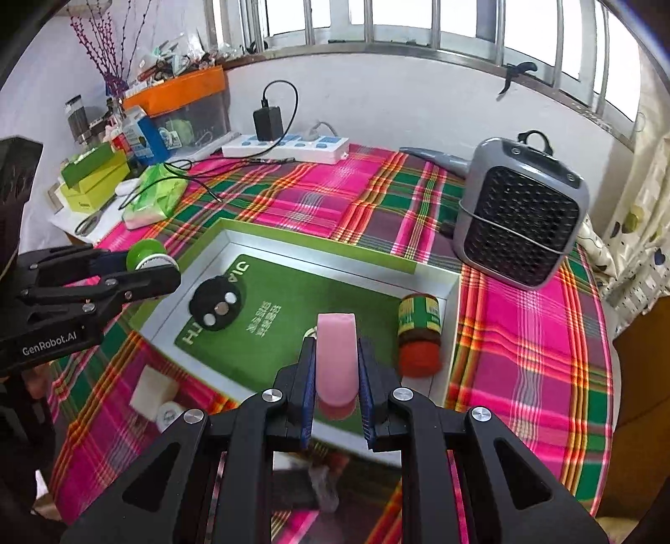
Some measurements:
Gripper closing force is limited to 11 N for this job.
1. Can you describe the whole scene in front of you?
Your black gripper is holding a pink, rounded block above a shallow green and white tray that has a small jar and a round black item with a face in it. Around the tray are a grey device with a black grille, a white power strip and a cluttered corner of boxes and packets. A barred window runs along the back, and another black gripper arm reaches in from the left.
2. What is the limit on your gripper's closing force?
My gripper's closing force is limited to 11 N.
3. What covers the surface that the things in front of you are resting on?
They rest on a table covered with a brightly coloured plaid cloth, mostly pink.
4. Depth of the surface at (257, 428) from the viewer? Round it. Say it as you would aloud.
Six centimetres
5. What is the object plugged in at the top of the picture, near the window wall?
It is a black power adapter plugged into a white power strip.
